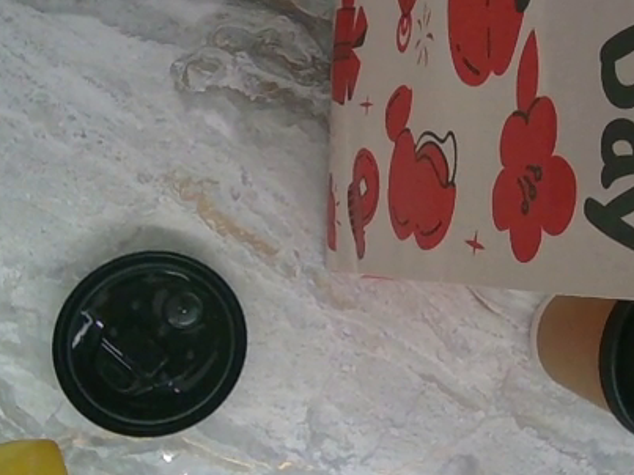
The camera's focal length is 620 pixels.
To bring the red-printed paper bag at <527, 137> to the black lid at <150, 334>, should the robot move it toward the left or the right side of the image?
a. left b. right
a.
If the robot picked up the black lid at <150, 334> and set it down at the red-printed paper bag at <527, 137>, would the object move farther from the camera or closer to the camera?
a. closer b. farther
a.
Does the width of the black lid at <150, 334> fall short of 20 centimetres?
a. Yes b. No
a.
Which way, up or down in the image, would the red-printed paper bag at <527, 137> have to slide to end up at the black lid at <150, 334>?
a. up b. down
b.
